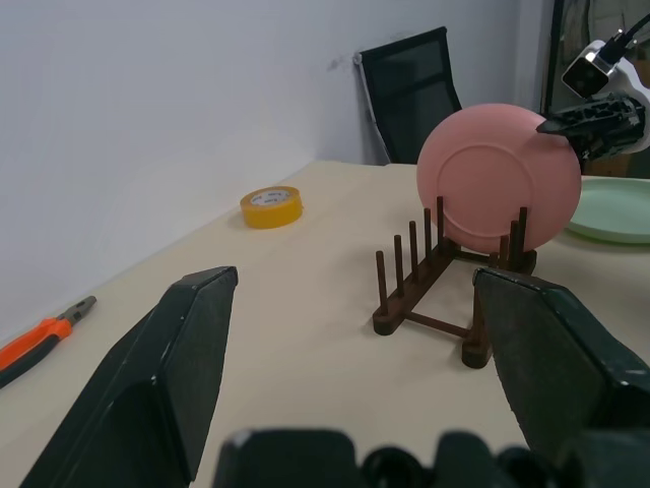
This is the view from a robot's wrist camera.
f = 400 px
Q: What's the distance from my viewpoint to the surface at [577, 369]?
A: 6.5 cm
Q: What's the distance from my viewpoint to the surface at [561, 378]?
A: 6.9 cm
Q: What's the distance from my viewpoint to the surface at [375, 149]?
A: 111.4 cm
Q: What's the distance from my viewpoint to the surface at [495, 231]?
A: 43.4 cm
Q: What's the distance from my viewpoint to the surface at [630, 246]?
A: 47.0 cm
Q: What's the distance from my viewpoint to the surface at [522, 148]?
A: 38.3 cm
Q: How far is the surface at [393, 317] from where the picture was taken?
A: 39.2 cm
